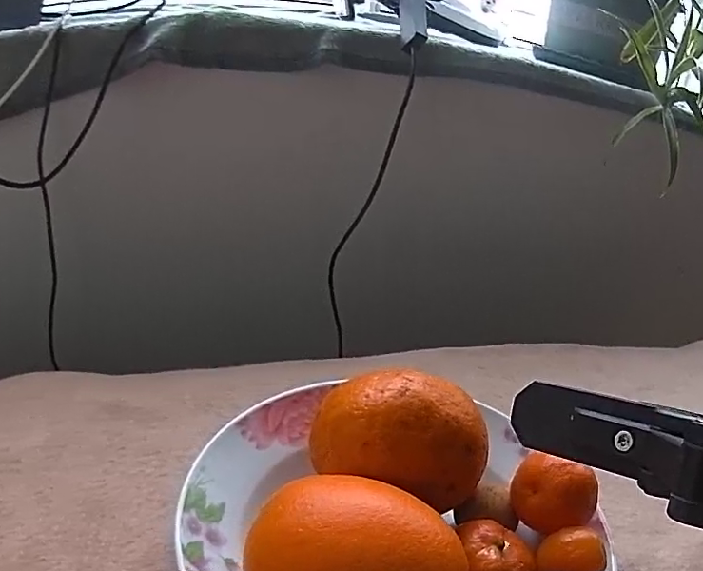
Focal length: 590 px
> closer one? pixel (315, 567) / the small brownish fruit @ (485, 503)
Format: JSON
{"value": "pixel (315, 567)"}
> How far away from the viewer does pixel (306, 34) sit in millimetres? Format: JSON
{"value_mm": 406}
> I'd like to know the distance between pixel (243, 214) and the flowered plate @ (211, 482). In millimetres, please. Format: JSON
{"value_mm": 262}
> Tell me the distance from the viewpoint to pixel (166, 492). In millimetres, please. Format: JSON
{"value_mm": 248}
> Can you tell how far the flowered plate @ (211, 482) is from the camera in millimetres? Format: JSON
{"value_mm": 224}
> Is the gap between the camera and pixel (307, 511) smaller than 80 mm? Format: JSON
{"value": false}
> By what amount is pixel (453, 208) deeper than pixel (89, 129) in millimetres? Format: JSON
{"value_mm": 113}
> Where along the depth axis is pixel (243, 214), counting from the camera in millimetres? Format: JSON
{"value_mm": 447}
